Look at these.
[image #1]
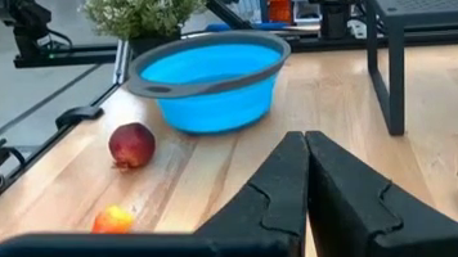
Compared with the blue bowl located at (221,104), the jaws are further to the right in the image.
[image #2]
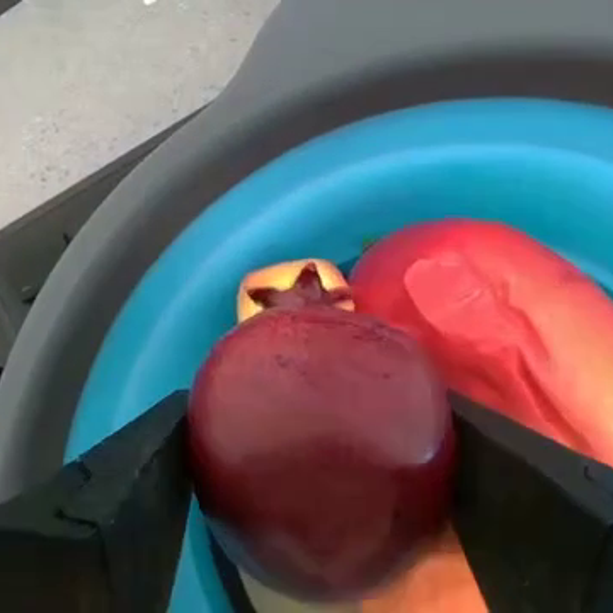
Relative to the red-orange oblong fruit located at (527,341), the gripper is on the left.
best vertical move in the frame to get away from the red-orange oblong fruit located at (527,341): down
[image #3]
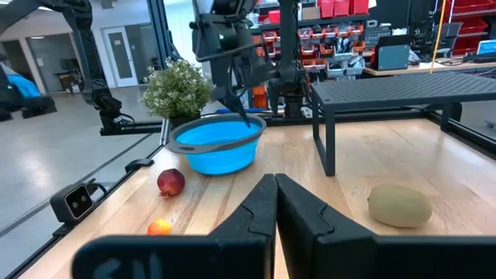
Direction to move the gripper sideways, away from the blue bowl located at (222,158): right.
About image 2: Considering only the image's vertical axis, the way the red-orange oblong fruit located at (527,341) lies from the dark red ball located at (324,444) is up.
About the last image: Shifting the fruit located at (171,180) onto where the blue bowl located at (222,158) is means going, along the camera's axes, 9 cm right, 4 cm up and 2 cm forward.
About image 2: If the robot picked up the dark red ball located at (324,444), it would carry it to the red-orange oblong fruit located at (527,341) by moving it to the right in the frame.
